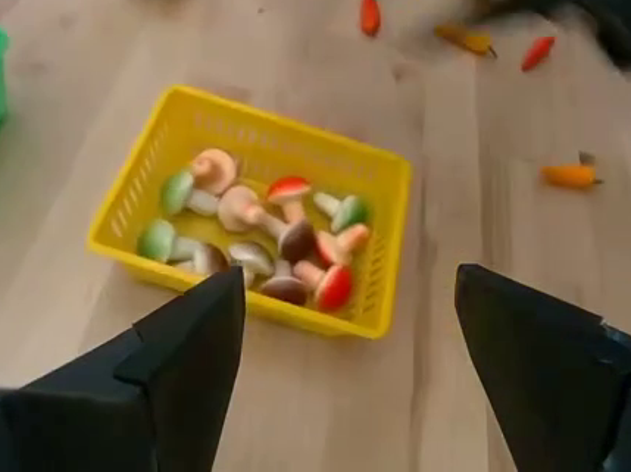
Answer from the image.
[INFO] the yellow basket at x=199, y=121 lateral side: left
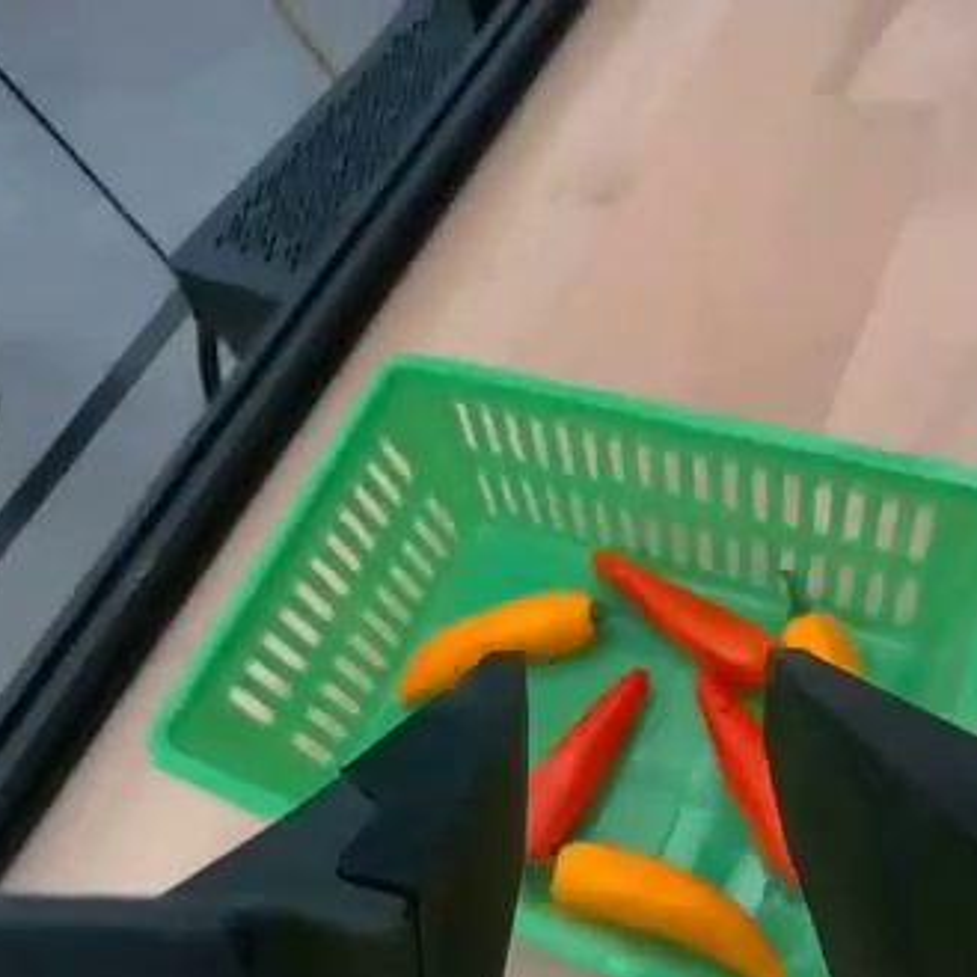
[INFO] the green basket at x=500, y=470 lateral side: left
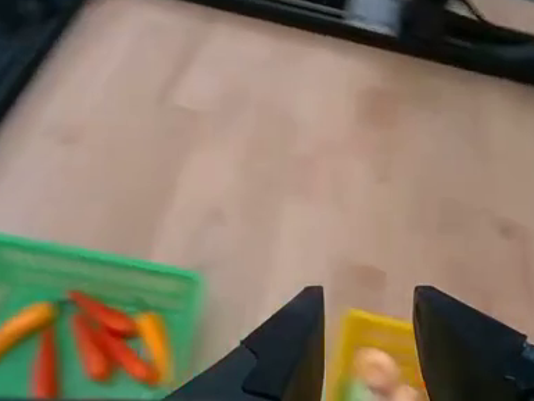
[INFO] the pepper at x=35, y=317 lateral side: left
